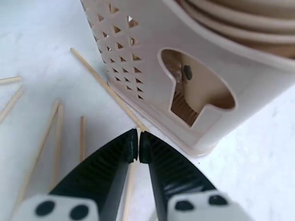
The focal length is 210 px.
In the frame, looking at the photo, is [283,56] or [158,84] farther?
[158,84]

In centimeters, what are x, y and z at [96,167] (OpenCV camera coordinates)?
(-2.6, 2.7, 9.8)

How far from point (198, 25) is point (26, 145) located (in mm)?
211

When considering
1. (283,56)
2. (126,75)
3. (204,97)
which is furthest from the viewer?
(126,75)

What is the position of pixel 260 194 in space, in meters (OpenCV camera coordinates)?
(0.102, 0.079, 0.196)

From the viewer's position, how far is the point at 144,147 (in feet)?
0.419

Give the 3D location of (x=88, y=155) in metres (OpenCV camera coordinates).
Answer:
(-0.064, 0.045, 0.211)

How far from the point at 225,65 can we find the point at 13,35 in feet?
0.993

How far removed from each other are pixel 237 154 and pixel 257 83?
0.470 ft

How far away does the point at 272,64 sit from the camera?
0.074 meters

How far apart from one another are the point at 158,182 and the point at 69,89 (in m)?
0.190

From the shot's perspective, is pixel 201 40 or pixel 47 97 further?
pixel 47 97

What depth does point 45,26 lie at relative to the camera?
0.287 m

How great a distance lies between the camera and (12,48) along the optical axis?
27.1 centimetres

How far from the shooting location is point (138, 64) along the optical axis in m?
0.148

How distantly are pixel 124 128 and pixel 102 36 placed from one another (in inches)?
3.97

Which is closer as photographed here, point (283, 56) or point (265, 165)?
point (283, 56)

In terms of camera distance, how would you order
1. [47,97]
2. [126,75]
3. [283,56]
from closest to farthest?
[283,56] < [126,75] < [47,97]

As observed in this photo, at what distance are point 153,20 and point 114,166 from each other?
72mm

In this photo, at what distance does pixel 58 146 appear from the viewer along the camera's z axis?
214 mm

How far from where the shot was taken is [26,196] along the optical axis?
19.5cm

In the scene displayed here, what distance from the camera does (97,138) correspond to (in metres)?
0.218

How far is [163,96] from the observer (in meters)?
0.160
